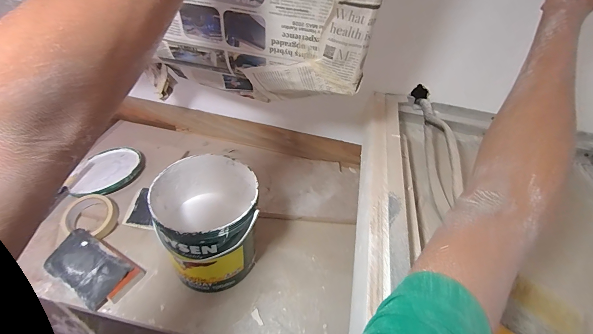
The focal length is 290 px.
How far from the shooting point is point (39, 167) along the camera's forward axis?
18.0cm

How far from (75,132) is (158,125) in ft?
2.358

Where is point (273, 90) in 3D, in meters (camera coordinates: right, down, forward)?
(-0.036, -0.119, 0.455)

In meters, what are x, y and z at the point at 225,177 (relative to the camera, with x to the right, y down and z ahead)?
(-0.137, 0.021, 0.566)

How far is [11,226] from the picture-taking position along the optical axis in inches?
6.60

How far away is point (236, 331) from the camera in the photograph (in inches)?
19.96

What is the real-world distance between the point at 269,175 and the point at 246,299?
315mm

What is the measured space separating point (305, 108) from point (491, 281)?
1.936ft

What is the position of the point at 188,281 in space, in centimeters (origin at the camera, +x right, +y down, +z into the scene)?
(-19.2, 20.5, 52.5)

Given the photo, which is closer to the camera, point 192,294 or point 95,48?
point 95,48

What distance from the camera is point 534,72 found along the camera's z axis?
317 mm

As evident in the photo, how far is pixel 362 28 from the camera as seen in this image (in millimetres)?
348

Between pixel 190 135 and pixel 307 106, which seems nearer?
pixel 307 106

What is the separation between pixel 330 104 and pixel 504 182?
0.492 m

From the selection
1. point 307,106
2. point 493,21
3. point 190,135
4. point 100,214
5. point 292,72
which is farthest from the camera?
point 190,135

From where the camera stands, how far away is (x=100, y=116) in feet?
0.706

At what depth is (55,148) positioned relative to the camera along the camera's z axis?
0.190 metres

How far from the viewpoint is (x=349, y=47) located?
366 millimetres

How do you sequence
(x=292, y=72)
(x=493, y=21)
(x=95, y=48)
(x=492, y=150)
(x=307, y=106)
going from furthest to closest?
(x=307, y=106) → (x=493, y=21) → (x=292, y=72) → (x=492, y=150) → (x=95, y=48)

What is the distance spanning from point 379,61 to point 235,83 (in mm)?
310

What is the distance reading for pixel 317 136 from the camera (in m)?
0.799

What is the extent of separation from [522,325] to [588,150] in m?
0.524

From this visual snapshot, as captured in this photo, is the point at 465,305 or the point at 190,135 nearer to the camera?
the point at 465,305
